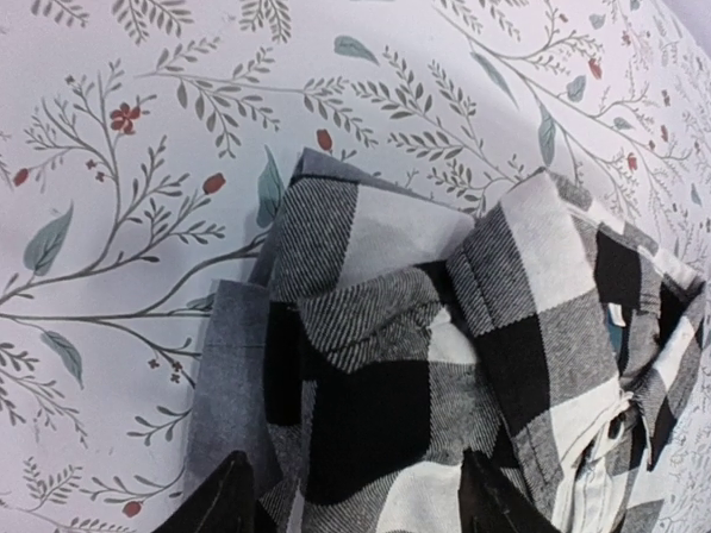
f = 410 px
Q1. Let me know the depth of point (142, 502). Tell me briefly.
A1. Roughly 15 cm from the viewpoint.

Q2. Which one's nearer, point (673, 250) or point (555, 369)? Answer in a sentence.
A2. That's point (555, 369).

Q3. Find out if point (230, 493) is farther than 20 cm from the camera
A3. no

Q4. How far is point (94, 267) away from point (382, 144)? Answer in a sentence.
A4. My estimate is 13 cm.

